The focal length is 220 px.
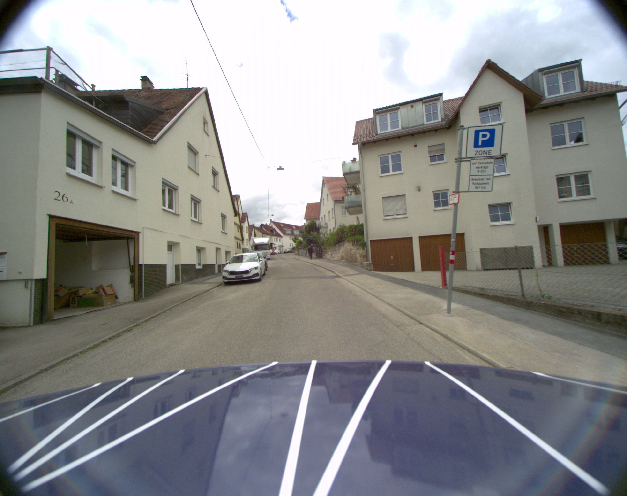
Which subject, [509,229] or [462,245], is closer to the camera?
[509,229]

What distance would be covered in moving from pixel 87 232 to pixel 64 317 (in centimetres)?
270

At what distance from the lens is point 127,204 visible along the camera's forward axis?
7876 millimetres

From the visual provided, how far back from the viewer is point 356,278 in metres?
10.6

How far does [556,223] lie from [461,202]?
445 centimetres

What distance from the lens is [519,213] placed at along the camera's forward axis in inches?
434

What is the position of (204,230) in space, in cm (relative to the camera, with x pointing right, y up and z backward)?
(-678, 123, -1356)

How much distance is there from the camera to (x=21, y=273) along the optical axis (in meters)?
5.04

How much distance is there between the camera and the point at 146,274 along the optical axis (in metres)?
8.63

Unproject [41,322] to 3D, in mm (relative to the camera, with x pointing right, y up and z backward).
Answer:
(-6497, -1702, -5235)

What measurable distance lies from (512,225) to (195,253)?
16714mm

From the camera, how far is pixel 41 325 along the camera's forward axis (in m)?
5.22

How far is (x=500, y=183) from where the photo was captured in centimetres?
1130

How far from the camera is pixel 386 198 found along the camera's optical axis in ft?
45.2

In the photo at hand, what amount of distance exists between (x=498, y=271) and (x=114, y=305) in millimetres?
16550

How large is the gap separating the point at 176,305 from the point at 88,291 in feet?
11.6

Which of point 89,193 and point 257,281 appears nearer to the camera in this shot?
point 89,193

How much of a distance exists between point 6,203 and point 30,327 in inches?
115

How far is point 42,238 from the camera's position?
531 cm

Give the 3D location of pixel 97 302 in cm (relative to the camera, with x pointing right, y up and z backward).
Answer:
(-731, -176, -741)

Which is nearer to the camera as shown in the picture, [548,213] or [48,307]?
[48,307]

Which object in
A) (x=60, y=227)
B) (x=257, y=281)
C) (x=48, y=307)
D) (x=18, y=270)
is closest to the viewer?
(x=18, y=270)

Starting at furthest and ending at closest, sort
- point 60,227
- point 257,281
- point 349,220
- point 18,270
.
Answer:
point 349,220 → point 257,281 → point 60,227 → point 18,270
